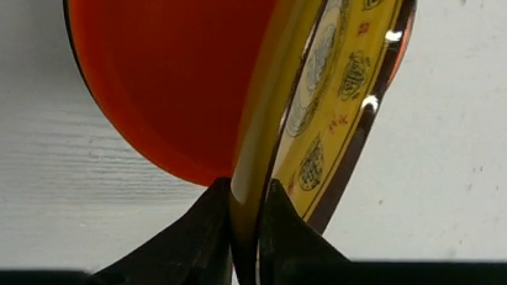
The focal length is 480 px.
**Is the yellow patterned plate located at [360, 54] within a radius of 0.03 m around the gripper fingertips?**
no

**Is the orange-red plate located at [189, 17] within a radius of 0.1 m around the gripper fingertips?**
yes

